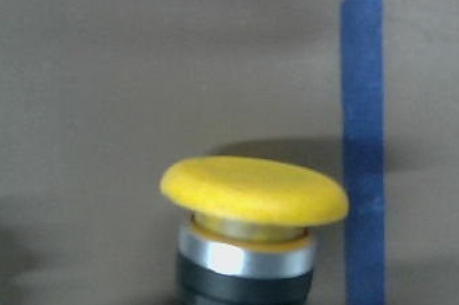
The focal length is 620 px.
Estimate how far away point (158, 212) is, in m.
0.158
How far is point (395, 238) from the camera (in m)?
0.163
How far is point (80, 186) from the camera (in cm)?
15.5
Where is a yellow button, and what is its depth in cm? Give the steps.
Location: (240, 189)
Endpoints: (161, 182), (347, 200)
Span in the image = √((347 − 161)² + (200 − 182)²) = 187 px
Physical span ≈ 4.5 cm
Depth = focal length × physical span / span in the image = 620 × 4.5 / 187 = 14.9 cm
